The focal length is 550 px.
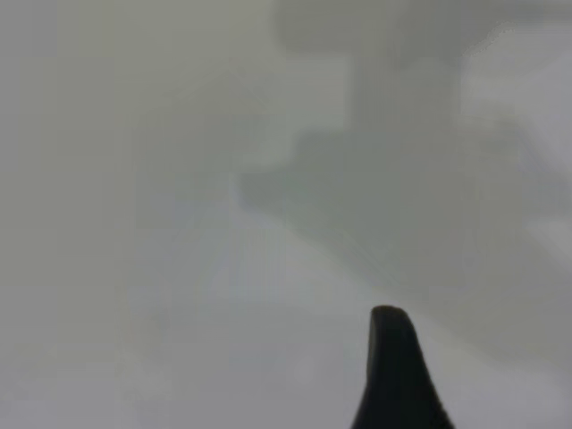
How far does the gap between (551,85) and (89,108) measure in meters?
0.239

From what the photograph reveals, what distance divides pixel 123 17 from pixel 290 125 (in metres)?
0.102

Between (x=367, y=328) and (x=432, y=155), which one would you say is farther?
(x=432, y=155)

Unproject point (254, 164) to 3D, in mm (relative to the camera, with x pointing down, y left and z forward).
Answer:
(-31, 21, 299)

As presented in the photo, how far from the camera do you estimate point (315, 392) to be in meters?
0.340

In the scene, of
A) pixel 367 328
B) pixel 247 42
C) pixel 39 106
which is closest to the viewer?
pixel 367 328

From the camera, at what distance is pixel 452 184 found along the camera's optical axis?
0.283m

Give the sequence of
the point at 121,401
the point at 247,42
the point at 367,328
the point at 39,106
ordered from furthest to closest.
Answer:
the point at 121,401 → the point at 39,106 → the point at 247,42 → the point at 367,328

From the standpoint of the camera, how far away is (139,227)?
32.6 cm

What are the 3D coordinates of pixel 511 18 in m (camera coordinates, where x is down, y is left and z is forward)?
(-0.094, -0.101, 0.255)

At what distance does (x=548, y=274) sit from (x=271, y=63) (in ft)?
0.596

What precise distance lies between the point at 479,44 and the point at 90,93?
0.668ft

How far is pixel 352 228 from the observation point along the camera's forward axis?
0.301 metres

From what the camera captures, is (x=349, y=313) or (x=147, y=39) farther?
(x=349, y=313)

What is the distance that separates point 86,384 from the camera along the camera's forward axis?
0.370 meters

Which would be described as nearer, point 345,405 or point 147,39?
point 345,405

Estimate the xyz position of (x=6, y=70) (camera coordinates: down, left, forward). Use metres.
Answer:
(-0.084, 0.159, 0.307)

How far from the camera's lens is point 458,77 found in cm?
26.7

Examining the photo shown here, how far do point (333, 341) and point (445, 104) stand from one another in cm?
15.0

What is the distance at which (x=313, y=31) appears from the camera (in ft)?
0.893

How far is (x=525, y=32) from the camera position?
0.840 ft

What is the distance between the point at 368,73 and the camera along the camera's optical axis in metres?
0.274

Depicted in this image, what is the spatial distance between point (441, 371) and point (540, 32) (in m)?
0.188
